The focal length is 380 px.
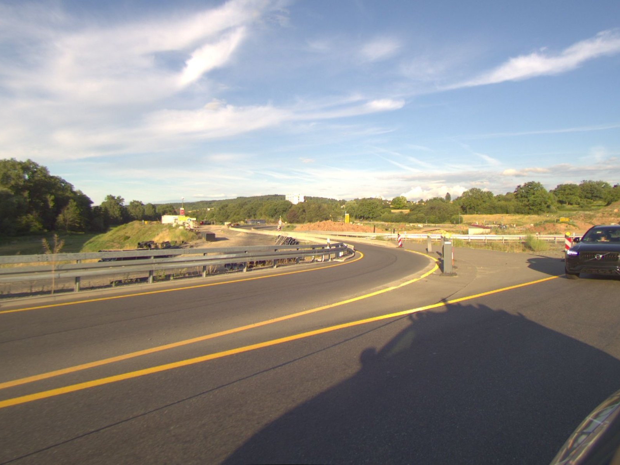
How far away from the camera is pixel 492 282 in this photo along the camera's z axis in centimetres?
1202

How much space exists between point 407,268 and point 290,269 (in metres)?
4.86

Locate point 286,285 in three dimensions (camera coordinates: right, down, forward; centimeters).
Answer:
(-69, 144, 1090)

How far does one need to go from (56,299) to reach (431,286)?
9177 mm

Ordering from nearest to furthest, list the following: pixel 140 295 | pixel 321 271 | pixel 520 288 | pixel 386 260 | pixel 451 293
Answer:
pixel 140 295
pixel 451 293
pixel 520 288
pixel 321 271
pixel 386 260

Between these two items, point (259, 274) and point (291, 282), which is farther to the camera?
point (259, 274)

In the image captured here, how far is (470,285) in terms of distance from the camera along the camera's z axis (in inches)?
435

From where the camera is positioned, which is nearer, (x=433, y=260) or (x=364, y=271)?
(x=364, y=271)

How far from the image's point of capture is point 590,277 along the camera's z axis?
1303cm

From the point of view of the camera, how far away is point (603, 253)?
11912 millimetres

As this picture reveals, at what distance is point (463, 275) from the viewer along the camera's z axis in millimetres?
13675

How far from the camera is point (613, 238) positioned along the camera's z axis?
47.1ft

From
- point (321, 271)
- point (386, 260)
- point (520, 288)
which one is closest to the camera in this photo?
point (520, 288)

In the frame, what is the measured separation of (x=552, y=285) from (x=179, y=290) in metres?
10.3

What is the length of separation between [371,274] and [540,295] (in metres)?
5.48

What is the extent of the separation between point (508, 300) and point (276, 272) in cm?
759

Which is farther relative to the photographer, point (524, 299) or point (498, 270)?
point (498, 270)

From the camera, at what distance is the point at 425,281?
469 inches

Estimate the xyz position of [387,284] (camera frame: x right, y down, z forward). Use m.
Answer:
(2.21, 1.42, 11.14)

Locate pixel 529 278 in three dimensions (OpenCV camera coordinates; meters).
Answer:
(7.09, 1.42, 12.91)

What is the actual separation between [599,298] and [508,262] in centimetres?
1060

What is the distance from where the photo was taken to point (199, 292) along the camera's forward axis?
9227mm

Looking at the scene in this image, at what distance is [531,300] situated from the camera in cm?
859
